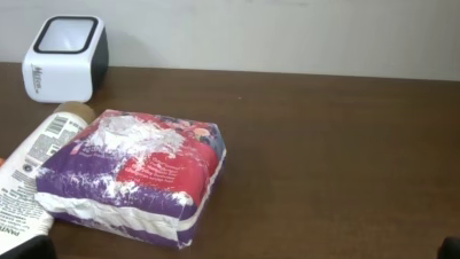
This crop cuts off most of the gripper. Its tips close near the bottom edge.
> Along the approach vector, what's the offset from the TCP to the white tube? Tell me briefly.
Around 147 mm forward.
> To grab the white tube, do I steer left or right? Tell me briefly.
The answer is left.
> Which way should the end effector shift to line up with the tan cap, left or right? Tell me briefly.
Left, no doubt.
> how far forward must the claw go to be level with the tan cap
Tell me briefly.
Around 301 mm to go.
